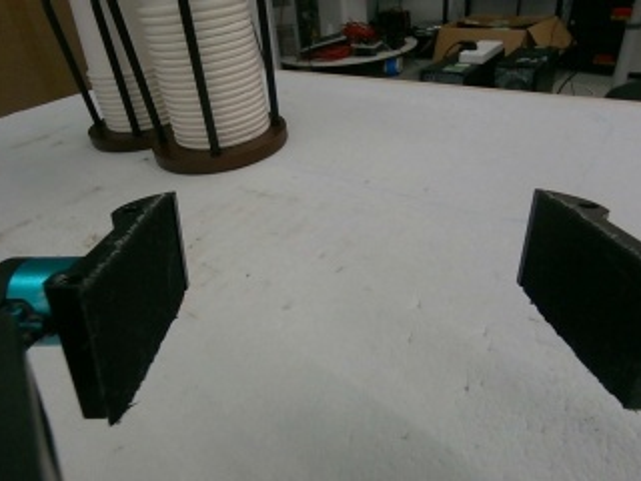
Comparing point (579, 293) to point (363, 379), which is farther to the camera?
point (363, 379)

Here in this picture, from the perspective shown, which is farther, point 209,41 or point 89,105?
point 89,105

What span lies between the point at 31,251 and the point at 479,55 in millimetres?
1589

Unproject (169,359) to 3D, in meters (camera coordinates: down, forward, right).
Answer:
(0.047, 0.172, -0.060)

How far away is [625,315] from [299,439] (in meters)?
0.101

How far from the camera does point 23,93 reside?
1.643 m

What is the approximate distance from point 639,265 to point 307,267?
15.2 centimetres

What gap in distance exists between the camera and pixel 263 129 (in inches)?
13.31

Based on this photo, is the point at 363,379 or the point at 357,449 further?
the point at 363,379

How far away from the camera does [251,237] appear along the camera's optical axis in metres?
0.238

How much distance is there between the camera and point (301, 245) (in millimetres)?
226

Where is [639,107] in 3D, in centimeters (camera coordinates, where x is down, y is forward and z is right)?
(-10.0, 32.4, 23.9)

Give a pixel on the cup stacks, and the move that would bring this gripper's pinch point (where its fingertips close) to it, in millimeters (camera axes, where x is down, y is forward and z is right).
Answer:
[209, 69], offset (-122, 179, -83)

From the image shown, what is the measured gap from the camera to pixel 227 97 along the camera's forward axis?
0.305 meters

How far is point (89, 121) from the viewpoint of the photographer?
18.17 inches

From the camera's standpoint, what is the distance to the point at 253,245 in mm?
232

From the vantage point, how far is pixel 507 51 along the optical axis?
1.749m
